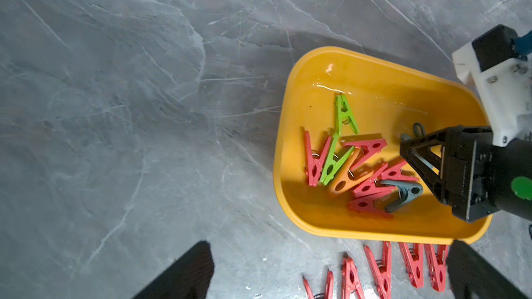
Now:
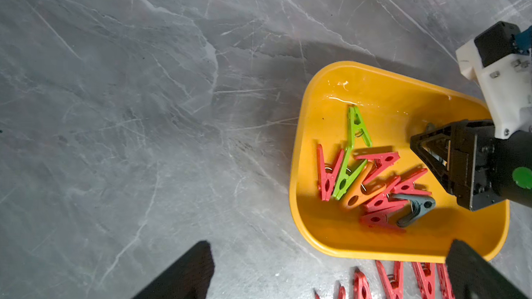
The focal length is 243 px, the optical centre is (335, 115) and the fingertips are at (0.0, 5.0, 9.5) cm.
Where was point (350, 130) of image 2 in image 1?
[337, 118]
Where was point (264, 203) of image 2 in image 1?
[251, 189]
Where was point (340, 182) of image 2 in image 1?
[328, 168]
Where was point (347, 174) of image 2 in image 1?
[334, 160]
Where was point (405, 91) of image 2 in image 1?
[392, 78]
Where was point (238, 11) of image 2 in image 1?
[226, 2]
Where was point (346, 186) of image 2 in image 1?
[333, 172]
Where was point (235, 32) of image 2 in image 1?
[222, 22]
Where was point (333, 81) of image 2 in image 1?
[318, 68]
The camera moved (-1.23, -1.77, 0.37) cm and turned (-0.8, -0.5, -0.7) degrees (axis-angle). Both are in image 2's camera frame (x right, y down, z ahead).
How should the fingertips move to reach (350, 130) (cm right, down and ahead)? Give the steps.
In image 1: (337, 118)
Lens distortion: small
Corrected for the turn = (337, 118) rotated by (0.8, 0.5, 0.7) degrees = (339, 115)
Shift in y = 115 - 130 = -15 px
Pixels from centre = 115 - 115 = 0 px
Depth = (focal length * move down - pixels from centre * move ahead) / shift = (243 * (-1.77) - 0 * 0.37) / (-15) = (-430.11 - 0) / (-15) = -430.11 / (-15) = 28.7 cm
Right of the camera = (x - centre x) * depth / focal length = (350 - 335) * 28.7 / 243 = 1.8 cm
Down from the camera = (y - centre y) * depth / focal length = (130 - 115) * 28.7 / 243 = 1.8 cm
From the fingertips = (right, down, depth) - fingertips = (1.8, 1.8, 28.7) - (0.0, 5.0, 9.5) = (1.8, -3.2, 19.2) cm
Is that point where the fingertips would close? no
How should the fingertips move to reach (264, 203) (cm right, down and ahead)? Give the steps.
In image 1: (251, 189)
Lens distortion: small
Corrected for the turn = (251, 189) rotated by (0.8, 0.5, 0.7) degrees = (253, 184)
Shift in y = 184 - 203 = -19 px
Pixels from centre = 184 - 115 = 69 px
Depth = (focal length * move down - pixels from centre * move ahead) / shift = (243 * (-1.77) - 69 * 0.37) / (-19) = (-430.11 - 25.53) / (-19) = -455.64 / (-19) = 24.0 cm
Right of the camera ≈ -7.0 cm
Down from the camera ≈ 8.2 cm
From the fingertips = (right, down, depth) - fingertips = (-7.0, 8.2, 24.0) - (0.0, 5.0, 9.5) = (-7.0, 3.2, 14.5) cm
Is that point where the fingertips would close? no
